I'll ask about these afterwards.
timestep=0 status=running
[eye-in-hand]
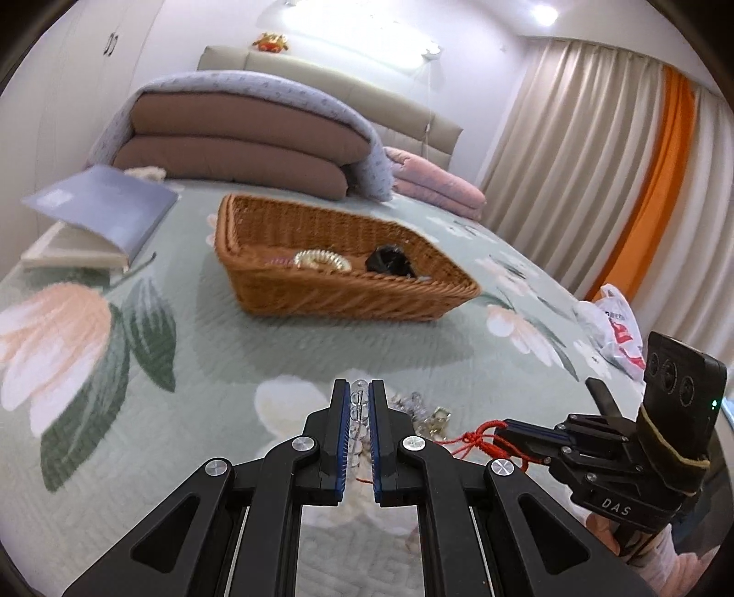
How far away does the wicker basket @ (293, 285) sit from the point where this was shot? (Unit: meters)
0.210 m, roughly.
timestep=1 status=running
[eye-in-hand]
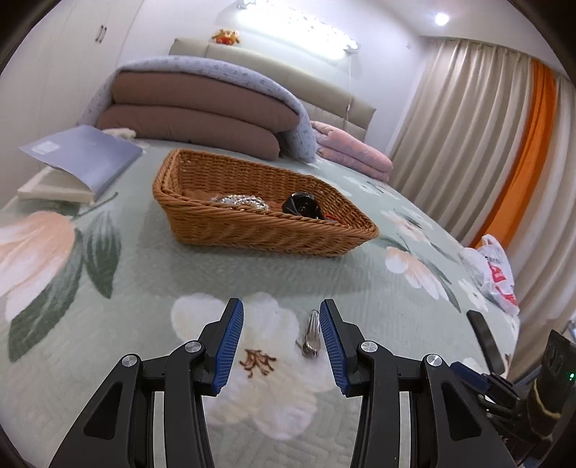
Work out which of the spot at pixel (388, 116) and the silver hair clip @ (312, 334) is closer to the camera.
The silver hair clip @ (312, 334) is closest.
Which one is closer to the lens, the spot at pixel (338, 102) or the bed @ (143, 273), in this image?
The bed @ (143, 273), I think.
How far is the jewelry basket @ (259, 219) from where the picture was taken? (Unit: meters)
Roughly 0.201 m from the viewpoint.
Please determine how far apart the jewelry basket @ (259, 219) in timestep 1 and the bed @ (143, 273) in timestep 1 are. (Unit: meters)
Around 0.120 m.
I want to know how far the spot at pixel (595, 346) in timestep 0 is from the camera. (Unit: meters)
The spot at pixel (595, 346) in timestep 0 sits about 0.565 m away.
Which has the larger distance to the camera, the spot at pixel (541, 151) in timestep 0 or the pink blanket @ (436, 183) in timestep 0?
Farther: the spot at pixel (541, 151) in timestep 0
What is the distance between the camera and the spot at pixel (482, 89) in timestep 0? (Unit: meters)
That's 1.663 m.
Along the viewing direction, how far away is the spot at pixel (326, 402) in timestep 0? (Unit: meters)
About 0.195 m from the camera.
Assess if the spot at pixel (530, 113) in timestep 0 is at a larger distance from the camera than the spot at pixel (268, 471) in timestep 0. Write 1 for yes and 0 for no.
1
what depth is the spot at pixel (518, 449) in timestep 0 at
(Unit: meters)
About 0.142 m from the camera.
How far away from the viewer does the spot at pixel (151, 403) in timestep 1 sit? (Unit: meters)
Close to 0.060 m.
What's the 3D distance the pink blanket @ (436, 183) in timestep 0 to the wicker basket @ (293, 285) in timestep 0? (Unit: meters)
Roughly 1.376 m in a straight line.
